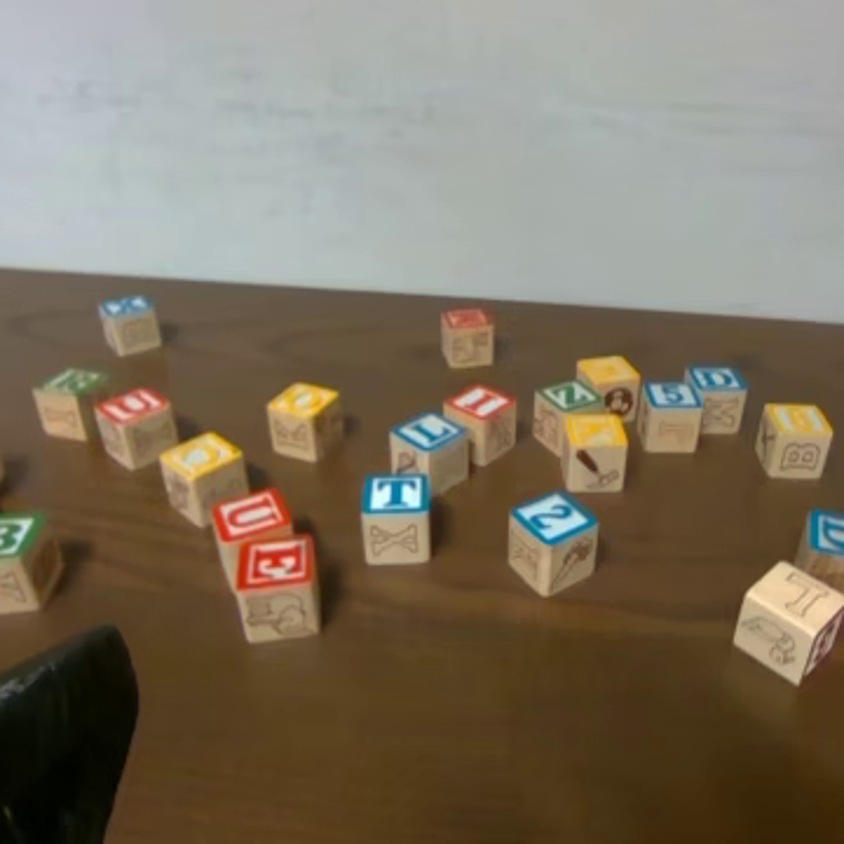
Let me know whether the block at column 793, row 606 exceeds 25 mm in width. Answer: Yep
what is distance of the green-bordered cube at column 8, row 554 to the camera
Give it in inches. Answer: Estimated at 12.2 in.
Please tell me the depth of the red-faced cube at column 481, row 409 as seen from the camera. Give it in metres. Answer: It's 0.416 m away.
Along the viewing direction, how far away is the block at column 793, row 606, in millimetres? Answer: Estimated at 299 mm.
